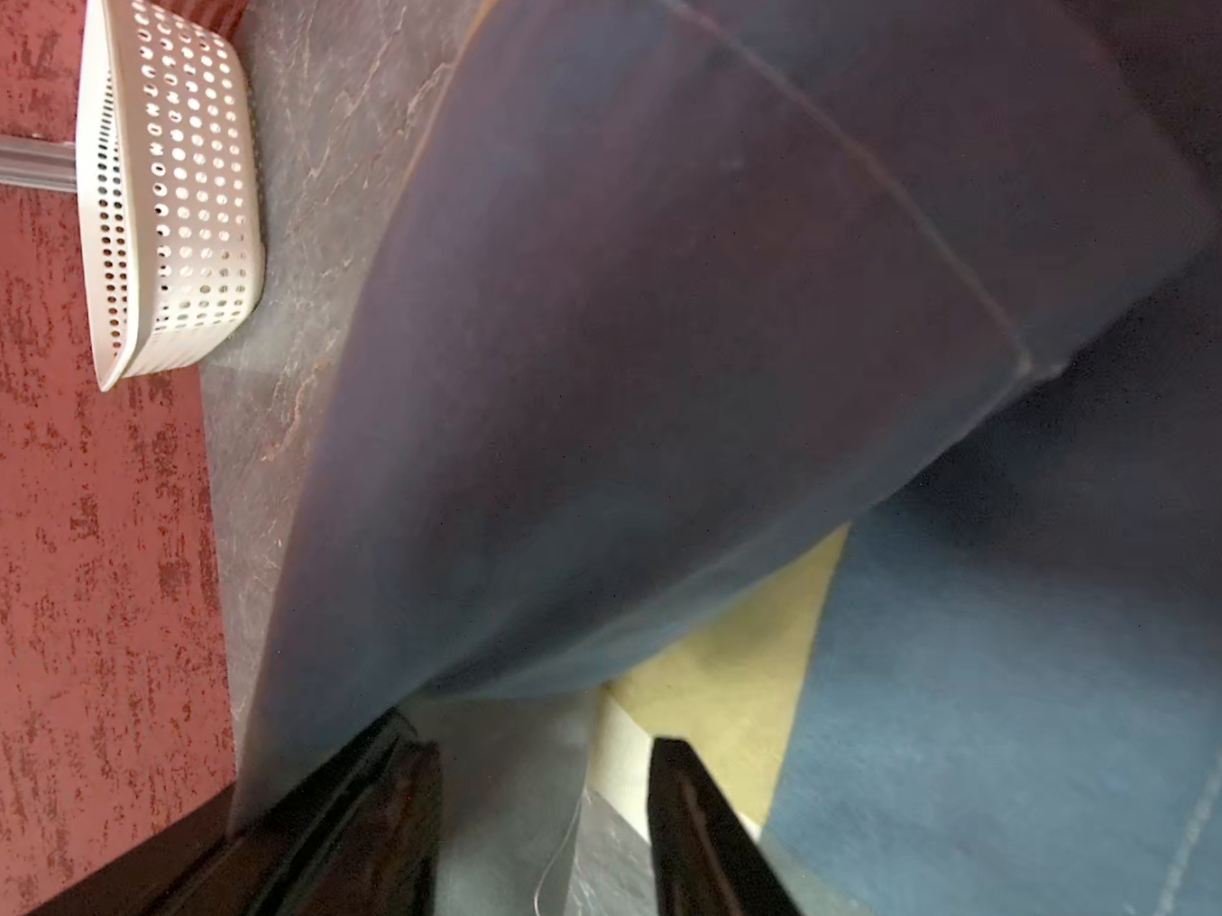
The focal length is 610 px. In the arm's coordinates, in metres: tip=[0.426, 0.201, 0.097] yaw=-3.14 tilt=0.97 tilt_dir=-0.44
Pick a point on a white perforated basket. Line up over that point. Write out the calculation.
White perforated basket: pixel (163, 114)
Going straight down, the gripper lands at: (805, 646)
Error right in the image ≈ -0.397 m
Error up in the image ≈ 0.208 m
Image right, in the arm's axes = (cos(yaw), sin(yaw)) = (cos(-3.14), sin(-3.14)) = (-1.000, -0.002)
Image up, in the arm's axes = (-sin(yaw), cos(yaw)) = (0.002, -1.000)
Move = error right × image right + error up × image up = -0.397 × (-1.000, -0.002) + 0.208 × (0.002, -1.000) = (0.397, -0.207) m
New position = tip + move = (0.426, 0.201) + (0.397, -0.207) = (0.823, -0.006) m
Length of the move = √(0.397² + (-0.207)²) = 0.448 m
Lined up already (within 0.02 m)? 0.448 ≥ 0.02, so no
